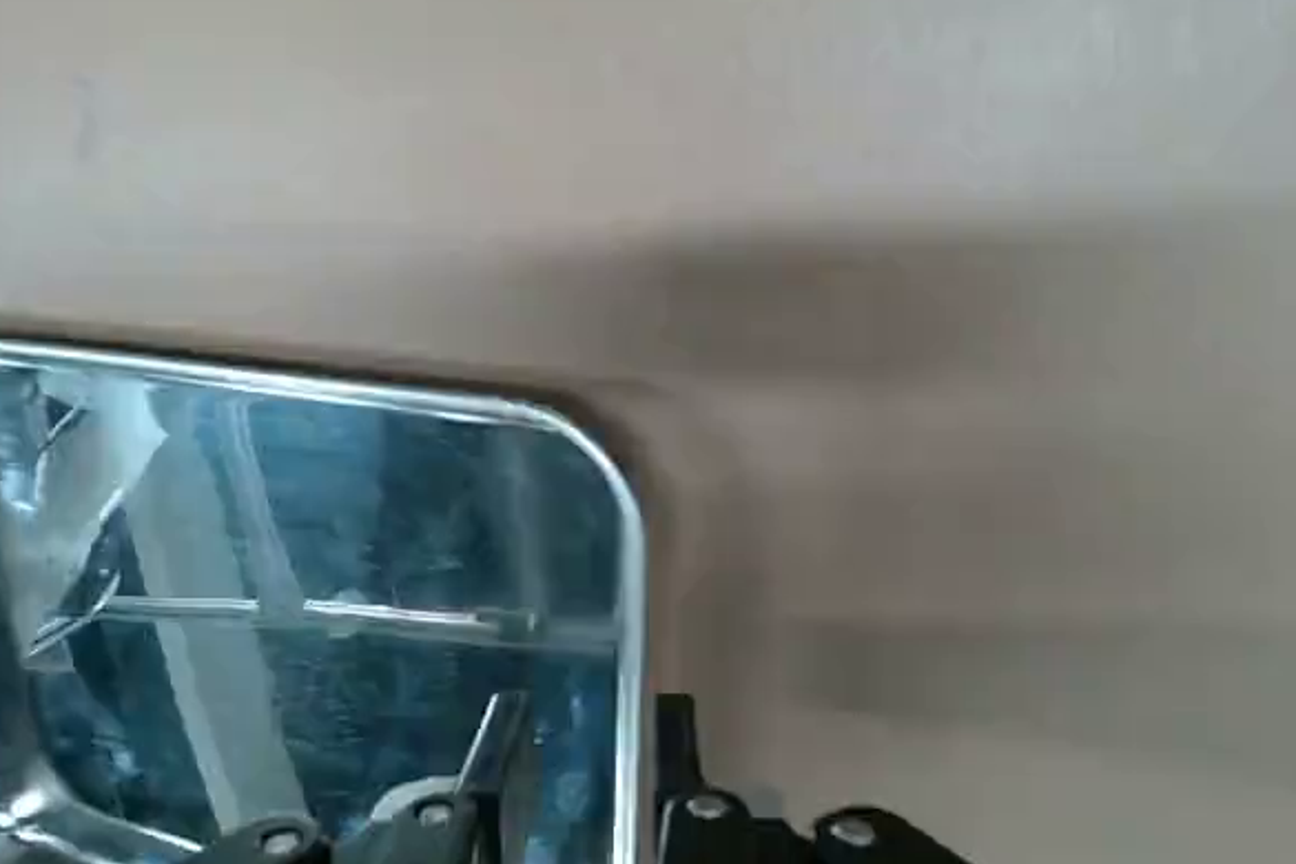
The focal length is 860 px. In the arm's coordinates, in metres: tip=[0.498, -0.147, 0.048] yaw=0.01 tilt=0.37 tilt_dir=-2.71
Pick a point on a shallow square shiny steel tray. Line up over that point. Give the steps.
Shallow square shiny steel tray: at (233, 592)
Where the gripper would land: (668, 626)
Error right in the picture ≈ -0.125 m
Error up in the picture ≈ -0.010 m (as if seen from straight overhead; perspective puts the point's pixel above the landing spot)
Picture right, in the arm's axes = (cos(yaw), sin(yaw)) = (cos(0.01), sin(0.01)) = (1.000, 0.010)
Picture up, in the arm's axes = (-sin(yaw), cos(yaw)) = (-0.010, 1.000)
Move = error right × picture right + error up × picture up = -0.125 × (1.000, 0.010) + (-0.010) × (-0.010, 1.000) = (-0.125, -0.011) m
Goal = tip + move = (0.498, -0.147) + (-0.125, -0.011) = (0.373, -0.158) m
Distance to move = √((-0.125)² + (-0.011)²) = 0.125 m
Already lined up (within 0.02 m)? 0.125 ≥ 0.02, so no
